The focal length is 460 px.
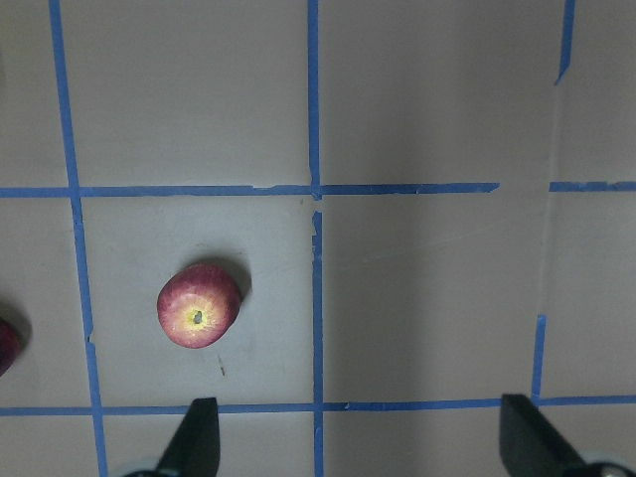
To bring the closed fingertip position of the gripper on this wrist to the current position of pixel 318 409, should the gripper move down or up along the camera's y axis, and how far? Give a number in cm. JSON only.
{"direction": "down", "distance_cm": 12.9}

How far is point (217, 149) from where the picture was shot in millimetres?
451

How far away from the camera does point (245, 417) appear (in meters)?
0.508

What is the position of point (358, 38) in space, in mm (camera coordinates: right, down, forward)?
(35, -191, 434)

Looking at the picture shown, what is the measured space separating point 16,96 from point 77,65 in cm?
6.7

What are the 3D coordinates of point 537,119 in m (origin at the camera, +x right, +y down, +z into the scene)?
(0.212, -0.118, 0.452)

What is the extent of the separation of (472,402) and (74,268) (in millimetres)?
448

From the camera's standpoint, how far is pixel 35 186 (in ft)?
1.487

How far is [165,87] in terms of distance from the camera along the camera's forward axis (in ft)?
1.440

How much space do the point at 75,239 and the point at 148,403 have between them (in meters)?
0.192

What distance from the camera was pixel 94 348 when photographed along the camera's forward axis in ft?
1.602

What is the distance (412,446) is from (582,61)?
438mm

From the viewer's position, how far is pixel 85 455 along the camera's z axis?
0.512m

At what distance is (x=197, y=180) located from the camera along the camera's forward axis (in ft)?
1.498

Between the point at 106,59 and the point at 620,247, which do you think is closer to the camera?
the point at 106,59

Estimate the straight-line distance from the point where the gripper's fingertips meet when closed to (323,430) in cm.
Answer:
38.5

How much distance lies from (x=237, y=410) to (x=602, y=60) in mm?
517

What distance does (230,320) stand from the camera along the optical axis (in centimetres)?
43.1

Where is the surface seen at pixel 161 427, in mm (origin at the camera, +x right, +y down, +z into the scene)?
(-175, 207, 508)

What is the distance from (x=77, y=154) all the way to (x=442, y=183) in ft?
1.184

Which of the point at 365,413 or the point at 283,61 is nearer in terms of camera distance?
the point at 283,61

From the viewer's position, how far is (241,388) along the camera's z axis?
0.501m

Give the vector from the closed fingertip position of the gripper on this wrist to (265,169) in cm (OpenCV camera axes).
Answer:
(-6.7, -12.8, 29.6)

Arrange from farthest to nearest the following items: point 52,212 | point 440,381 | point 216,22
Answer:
point 440,381 → point 52,212 → point 216,22

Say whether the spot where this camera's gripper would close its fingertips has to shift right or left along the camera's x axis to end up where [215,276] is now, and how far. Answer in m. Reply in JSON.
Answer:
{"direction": "left", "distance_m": 0.112}

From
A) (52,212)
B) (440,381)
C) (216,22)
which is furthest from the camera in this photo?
(440,381)

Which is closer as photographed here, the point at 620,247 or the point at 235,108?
the point at 235,108
